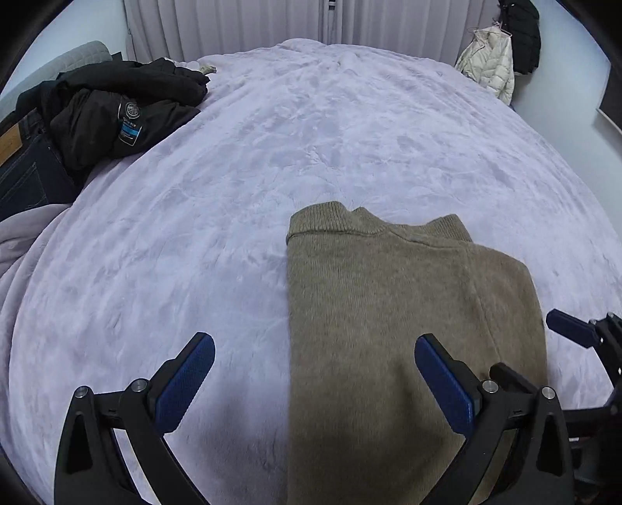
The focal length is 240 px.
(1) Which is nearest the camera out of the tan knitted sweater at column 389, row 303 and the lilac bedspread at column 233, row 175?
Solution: tan knitted sweater
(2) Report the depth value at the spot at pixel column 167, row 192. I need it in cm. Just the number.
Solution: 26.7
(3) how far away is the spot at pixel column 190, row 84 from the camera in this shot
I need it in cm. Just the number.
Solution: 34.9
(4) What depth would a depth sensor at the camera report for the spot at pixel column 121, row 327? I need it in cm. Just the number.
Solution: 17.7
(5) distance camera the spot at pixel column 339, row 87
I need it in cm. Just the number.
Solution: 43.4
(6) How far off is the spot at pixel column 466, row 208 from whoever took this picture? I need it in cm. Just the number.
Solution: 24.4
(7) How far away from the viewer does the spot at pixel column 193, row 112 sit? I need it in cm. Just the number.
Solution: 37.3
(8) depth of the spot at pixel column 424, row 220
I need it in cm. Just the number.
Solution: 23.7
